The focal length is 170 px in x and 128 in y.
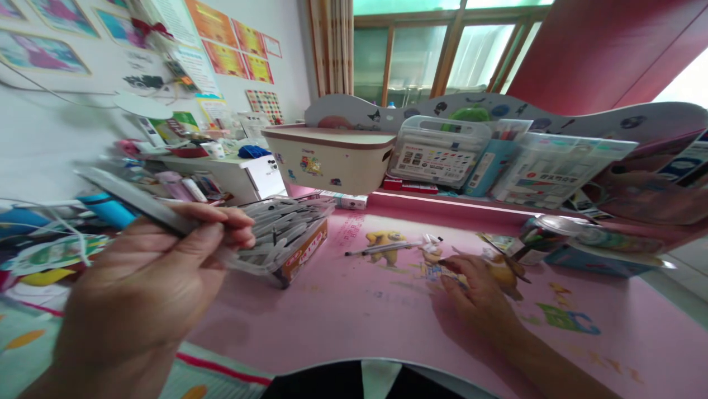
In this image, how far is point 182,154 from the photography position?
2.760 ft

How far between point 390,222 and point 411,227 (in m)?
0.059

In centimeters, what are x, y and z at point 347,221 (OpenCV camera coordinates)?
(-1.7, 8.1, 48.9)

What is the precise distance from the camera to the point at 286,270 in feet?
0.923

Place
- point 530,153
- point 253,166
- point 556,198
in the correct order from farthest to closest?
point 253,166, point 556,198, point 530,153

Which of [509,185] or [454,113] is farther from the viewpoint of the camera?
[454,113]

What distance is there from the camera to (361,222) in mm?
487

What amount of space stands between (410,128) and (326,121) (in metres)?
0.222

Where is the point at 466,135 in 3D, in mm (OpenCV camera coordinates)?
(207, -154, 299)

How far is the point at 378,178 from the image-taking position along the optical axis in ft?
1.163

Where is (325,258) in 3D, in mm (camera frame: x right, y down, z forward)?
(-58, 162, 369)

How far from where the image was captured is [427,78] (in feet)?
6.292

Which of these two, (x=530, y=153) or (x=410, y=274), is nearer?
(x=530, y=153)

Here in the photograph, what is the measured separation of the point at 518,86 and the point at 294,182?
2.446 m

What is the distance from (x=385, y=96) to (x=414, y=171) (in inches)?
92.17

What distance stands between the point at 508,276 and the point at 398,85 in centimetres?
259.7

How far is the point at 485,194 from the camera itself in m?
0.346

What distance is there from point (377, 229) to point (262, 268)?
11.38 inches

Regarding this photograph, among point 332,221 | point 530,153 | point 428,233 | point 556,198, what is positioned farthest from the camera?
point 332,221

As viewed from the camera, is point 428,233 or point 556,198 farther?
point 428,233

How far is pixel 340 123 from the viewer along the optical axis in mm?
429

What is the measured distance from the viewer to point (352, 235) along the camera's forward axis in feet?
1.435

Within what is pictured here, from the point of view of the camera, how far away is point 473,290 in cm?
22.2
